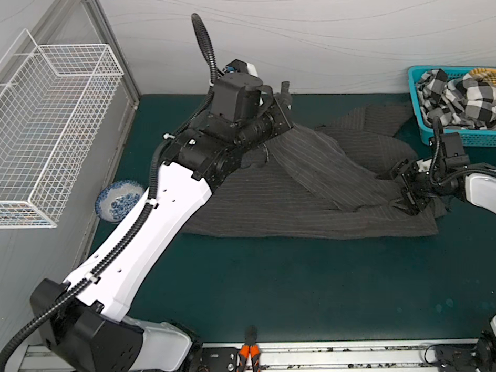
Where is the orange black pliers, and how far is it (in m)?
(250, 350), 0.761 m
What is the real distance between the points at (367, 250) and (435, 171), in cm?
25.7
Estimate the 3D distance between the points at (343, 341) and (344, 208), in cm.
28.9
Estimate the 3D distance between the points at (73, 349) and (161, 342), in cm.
15.2
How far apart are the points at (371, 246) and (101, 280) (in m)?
0.651
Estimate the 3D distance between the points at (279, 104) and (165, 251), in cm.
28.5
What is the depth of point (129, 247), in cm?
43.2
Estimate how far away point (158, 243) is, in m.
0.450
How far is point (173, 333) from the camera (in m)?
0.624
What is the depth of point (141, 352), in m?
0.470
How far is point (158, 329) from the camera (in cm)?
57.2
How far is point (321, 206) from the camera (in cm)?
97.3
